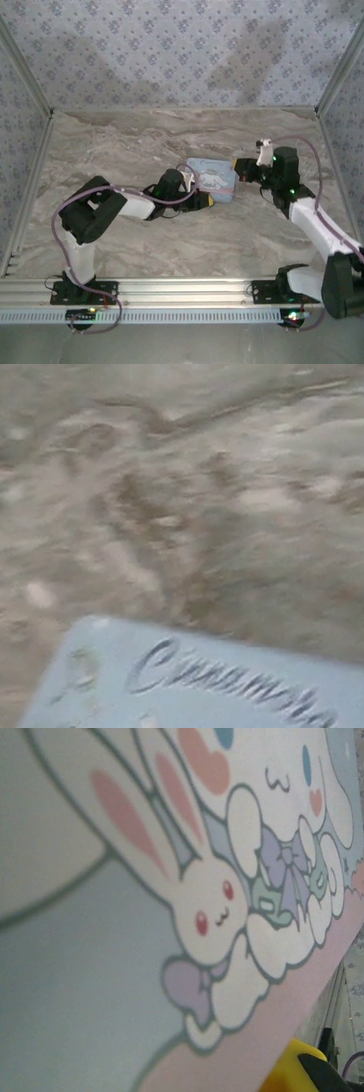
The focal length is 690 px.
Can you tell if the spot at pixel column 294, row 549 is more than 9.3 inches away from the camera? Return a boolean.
true
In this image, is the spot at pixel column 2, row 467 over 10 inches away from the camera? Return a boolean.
true
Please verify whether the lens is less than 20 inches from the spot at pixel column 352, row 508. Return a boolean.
true
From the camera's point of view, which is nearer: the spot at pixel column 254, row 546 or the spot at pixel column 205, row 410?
the spot at pixel column 254, row 546
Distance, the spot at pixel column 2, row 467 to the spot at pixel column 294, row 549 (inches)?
11.2 inches
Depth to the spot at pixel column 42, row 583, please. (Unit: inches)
17.1 inches
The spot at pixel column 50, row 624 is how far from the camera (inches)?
16.1 inches
